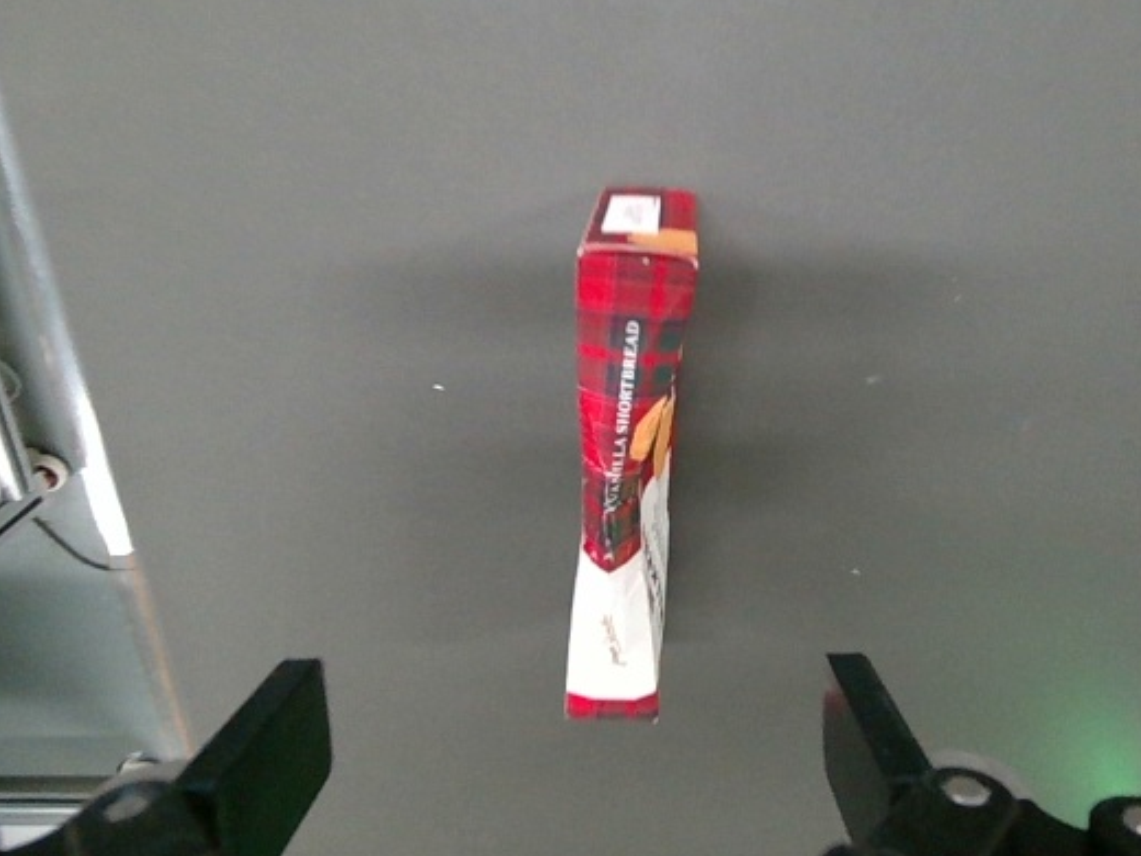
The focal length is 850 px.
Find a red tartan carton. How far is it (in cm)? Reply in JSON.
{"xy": [637, 257], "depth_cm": 29.4}
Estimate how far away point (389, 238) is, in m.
0.397
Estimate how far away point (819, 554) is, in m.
0.465
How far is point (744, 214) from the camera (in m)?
0.389
